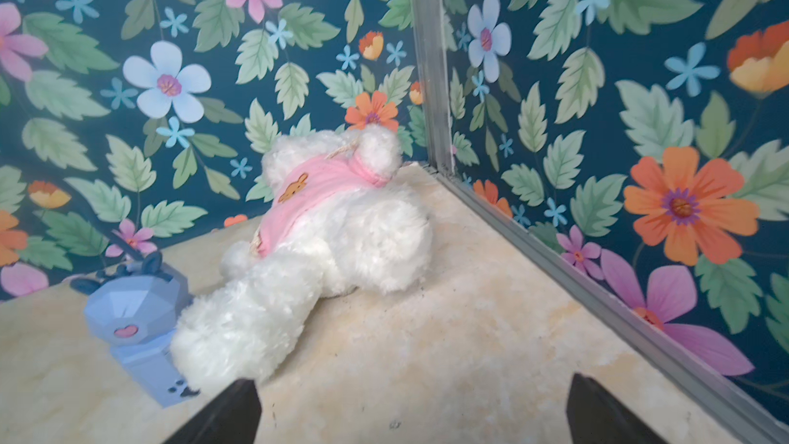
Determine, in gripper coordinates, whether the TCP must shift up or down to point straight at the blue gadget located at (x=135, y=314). down
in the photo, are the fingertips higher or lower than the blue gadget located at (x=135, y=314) lower
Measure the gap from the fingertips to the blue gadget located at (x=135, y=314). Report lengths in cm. approximately 21.5 centimeters
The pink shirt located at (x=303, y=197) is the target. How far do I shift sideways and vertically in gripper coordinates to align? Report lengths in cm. 9.0 centimeters to the left, 3.3 centimeters down
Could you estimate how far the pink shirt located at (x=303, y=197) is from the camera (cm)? approximately 29.6 centimeters
